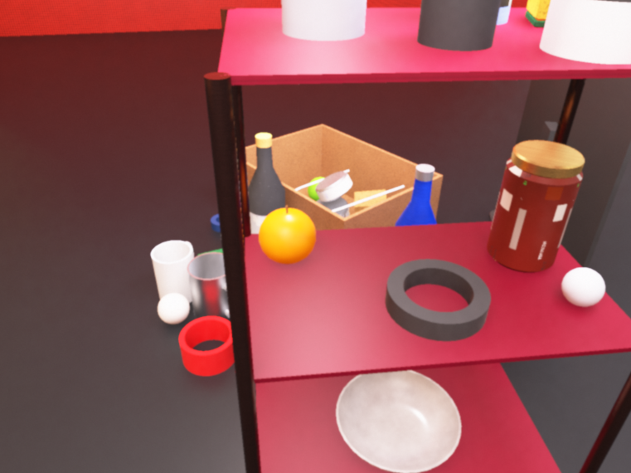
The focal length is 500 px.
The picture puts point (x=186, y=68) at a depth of 2.422 meters.
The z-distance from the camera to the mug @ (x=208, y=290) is 0.894 meters.
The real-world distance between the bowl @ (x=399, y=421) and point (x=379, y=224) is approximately 0.399 meters.
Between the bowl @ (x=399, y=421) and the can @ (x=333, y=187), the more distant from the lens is the can.
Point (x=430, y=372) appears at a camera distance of 0.848 meters.
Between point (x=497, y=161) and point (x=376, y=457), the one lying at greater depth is point (x=497, y=161).
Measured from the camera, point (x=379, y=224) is 1.020 meters away.
